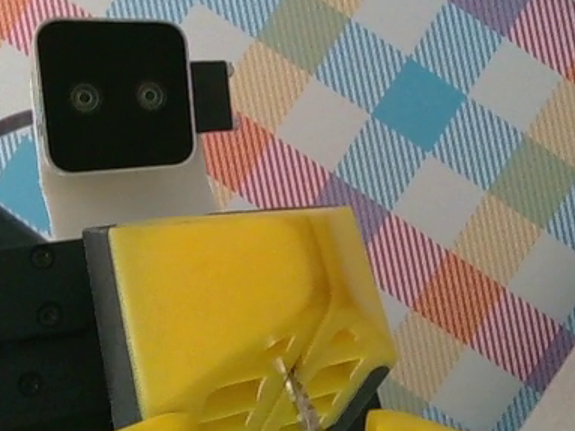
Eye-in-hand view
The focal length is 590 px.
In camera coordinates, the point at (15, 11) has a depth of 733 millimetres.
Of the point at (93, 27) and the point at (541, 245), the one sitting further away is the point at (541, 245).
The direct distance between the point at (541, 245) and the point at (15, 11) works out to 726 millimetres.
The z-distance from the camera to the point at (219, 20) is 740 millimetres.
